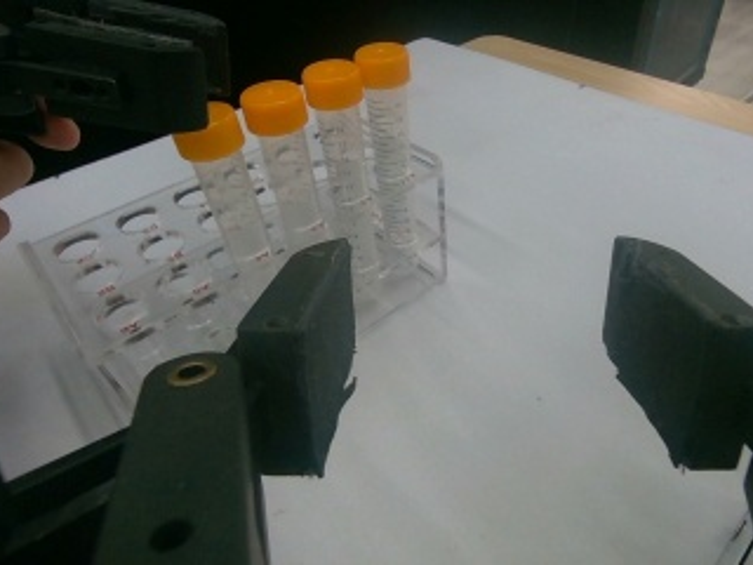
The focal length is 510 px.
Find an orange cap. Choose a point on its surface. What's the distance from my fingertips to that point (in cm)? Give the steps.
Where the fingertips would meet: pixel (484, 312), depth ≈ 11.2 cm
Orange cap: pixel (208, 144), depth ≈ 15.6 cm
Forward = object depth − fingertip depth = 15.6 − 11.2 = 4.4 cm
Right of the fingertips ≈ -8.1 cm
Down from the fingertips ≈ -4.9 cm
Straight-line distance = √(forward² + right² + down²) = √(4.4² + (-8.1)² + (-4.9)²) = 10.4 cm
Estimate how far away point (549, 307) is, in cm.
26.0
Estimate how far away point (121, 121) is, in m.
0.138
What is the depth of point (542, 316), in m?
0.256
